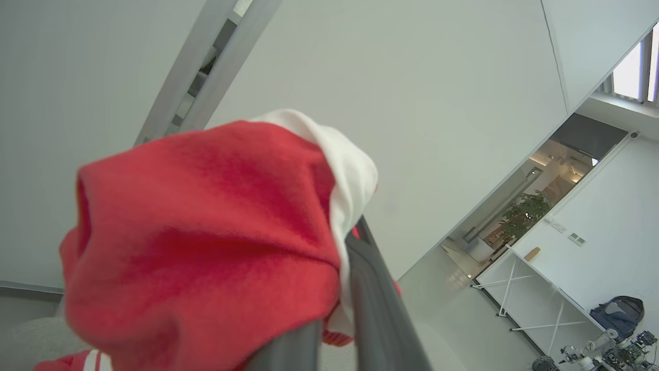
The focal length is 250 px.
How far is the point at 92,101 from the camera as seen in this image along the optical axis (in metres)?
0.397

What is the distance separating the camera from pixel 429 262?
3.033 m

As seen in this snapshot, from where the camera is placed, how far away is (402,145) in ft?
2.265

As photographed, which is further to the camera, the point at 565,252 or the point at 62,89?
the point at 565,252

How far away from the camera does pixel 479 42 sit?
1.923 ft

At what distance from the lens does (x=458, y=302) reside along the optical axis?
2624 millimetres

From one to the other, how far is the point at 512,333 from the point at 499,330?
303 millimetres

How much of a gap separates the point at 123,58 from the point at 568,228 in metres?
3.926

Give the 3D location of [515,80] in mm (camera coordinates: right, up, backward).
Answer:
(526, 293, -696)

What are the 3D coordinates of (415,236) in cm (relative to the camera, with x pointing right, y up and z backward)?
(34.0, -20.8, -99.1)

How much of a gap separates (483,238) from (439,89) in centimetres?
416.8

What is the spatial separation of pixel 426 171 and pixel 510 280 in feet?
10.928

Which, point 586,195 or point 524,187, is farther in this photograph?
point 524,187

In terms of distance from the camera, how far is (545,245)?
288.7 centimetres

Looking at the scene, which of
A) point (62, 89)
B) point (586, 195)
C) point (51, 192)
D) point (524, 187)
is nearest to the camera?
point (62, 89)

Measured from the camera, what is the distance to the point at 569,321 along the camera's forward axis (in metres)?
2.639

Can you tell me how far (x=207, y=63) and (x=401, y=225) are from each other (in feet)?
2.495

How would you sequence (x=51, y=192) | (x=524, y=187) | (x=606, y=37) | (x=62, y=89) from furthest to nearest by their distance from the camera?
(x=524, y=187) > (x=606, y=37) > (x=51, y=192) > (x=62, y=89)

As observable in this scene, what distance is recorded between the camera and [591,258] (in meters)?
2.551

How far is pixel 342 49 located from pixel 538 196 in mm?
4187

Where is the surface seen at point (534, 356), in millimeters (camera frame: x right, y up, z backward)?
(2262, -1906, -2650)

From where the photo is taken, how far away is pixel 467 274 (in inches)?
137.61
